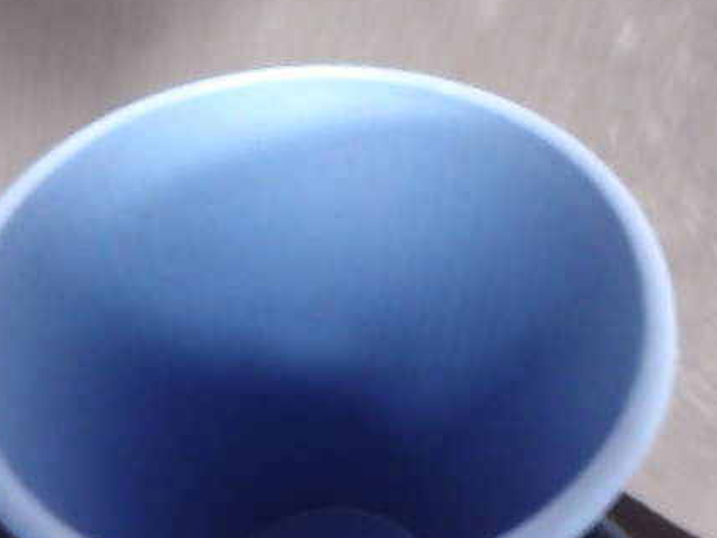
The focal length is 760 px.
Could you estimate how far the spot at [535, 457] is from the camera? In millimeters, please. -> 107 mm
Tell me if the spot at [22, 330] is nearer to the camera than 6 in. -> Yes
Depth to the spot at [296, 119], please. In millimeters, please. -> 109 mm
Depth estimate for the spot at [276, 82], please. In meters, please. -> 0.105 m
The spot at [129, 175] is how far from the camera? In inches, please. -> 4.0 in
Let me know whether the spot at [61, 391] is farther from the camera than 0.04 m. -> Yes
